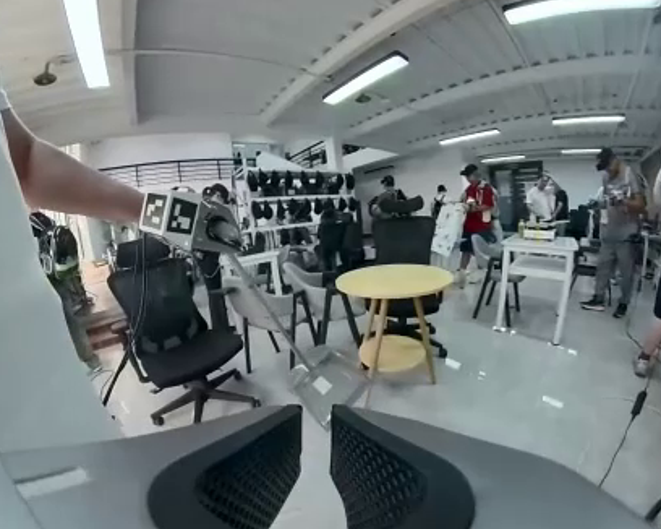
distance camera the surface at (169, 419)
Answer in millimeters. 1126mm
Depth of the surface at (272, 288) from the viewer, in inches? 104.0in
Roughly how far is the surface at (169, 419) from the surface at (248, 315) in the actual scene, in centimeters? 83.1cm
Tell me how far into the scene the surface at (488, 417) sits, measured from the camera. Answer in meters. 1.014m
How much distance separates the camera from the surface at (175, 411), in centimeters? 119.8cm
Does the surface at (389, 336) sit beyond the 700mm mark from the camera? Yes
